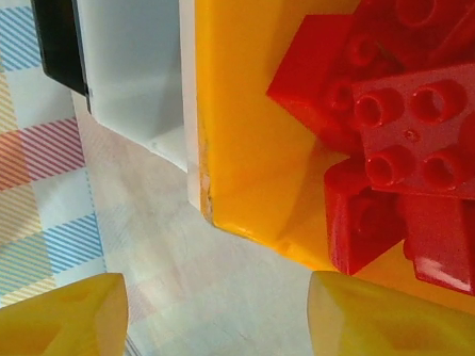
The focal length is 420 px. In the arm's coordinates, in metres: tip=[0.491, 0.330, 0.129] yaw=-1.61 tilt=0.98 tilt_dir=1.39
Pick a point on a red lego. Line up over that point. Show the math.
Red lego: pixel (461, 241)
Going straight down, the gripper lands at: (413, 198)
Gap right in the picture ≈ 0.016 m
Gap up in the picture ≈ -0.007 m
Picture right, in the arm's axes = (cos(yaw), sin(yaw)) = (cos(-1.61), sin(-1.61)) = (-0.039, -0.999)
Picture up, in the arm's axes = (-sin(yaw), cos(yaw)) = (0.999, -0.039)
Move = gap right · picture right + gap up · picture up = 0.016 · (-0.039, -0.999) + (-0.007) · (0.999, -0.039) = (-0.008, -0.016) m
New position = tip + move = (0.491, 0.330) + (-0.008, -0.016) = (0.483, 0.314) m
Distance to move = √((-0.008)² + (-0.016)²) = 0.018 m
Lined up already (within 0.02 m)? 0.018 < 0.02, so yes
